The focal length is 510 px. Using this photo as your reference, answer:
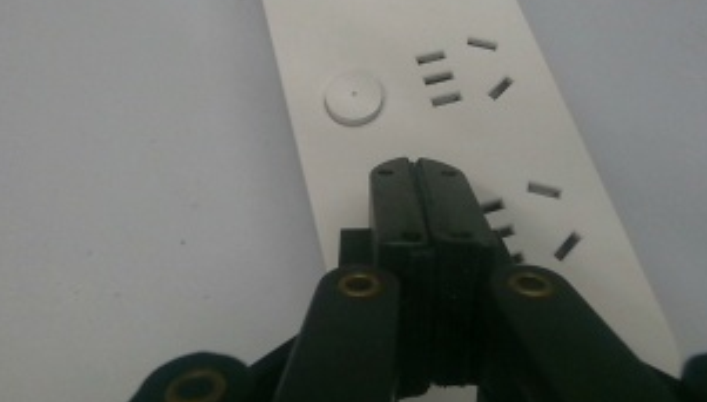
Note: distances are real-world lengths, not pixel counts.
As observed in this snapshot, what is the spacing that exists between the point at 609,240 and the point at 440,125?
0.151 ft

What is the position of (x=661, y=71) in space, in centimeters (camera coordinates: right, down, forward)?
(10.1, -4.2, 16.3)

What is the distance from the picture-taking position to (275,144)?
15.8cm

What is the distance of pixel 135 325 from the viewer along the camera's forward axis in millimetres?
141

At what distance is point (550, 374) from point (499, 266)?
2.2 centimetres

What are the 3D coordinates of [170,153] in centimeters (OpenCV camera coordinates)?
(-5.7, -1.5, 15.7)

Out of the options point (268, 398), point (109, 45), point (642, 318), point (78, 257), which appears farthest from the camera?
point (109, 45)

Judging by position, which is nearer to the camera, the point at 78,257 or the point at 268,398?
the point at 268,398

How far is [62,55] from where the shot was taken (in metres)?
0.170

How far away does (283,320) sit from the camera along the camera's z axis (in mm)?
141

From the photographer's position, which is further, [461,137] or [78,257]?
[78,257]

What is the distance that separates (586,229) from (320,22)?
0.274ft

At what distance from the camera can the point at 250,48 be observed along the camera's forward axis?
16.9 centimetres

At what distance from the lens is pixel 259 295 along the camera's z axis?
0.143 metres

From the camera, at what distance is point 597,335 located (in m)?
0.062

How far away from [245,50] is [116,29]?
47 mm

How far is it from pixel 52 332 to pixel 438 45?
0.129m

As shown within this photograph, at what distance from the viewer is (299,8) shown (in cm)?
13.5

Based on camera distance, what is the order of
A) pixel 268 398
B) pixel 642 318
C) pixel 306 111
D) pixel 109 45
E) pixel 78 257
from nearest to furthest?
pixel 268 398 → pixel 642 318 → pixel 306 111 → pixel 78 257 → pixel 109 45

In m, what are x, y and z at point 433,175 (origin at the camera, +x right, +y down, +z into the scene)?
(0.014, -0.005, 0.090)

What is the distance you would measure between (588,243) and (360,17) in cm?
8.0

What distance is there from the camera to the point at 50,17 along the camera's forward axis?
175 mm

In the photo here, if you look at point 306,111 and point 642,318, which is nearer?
point 642,318
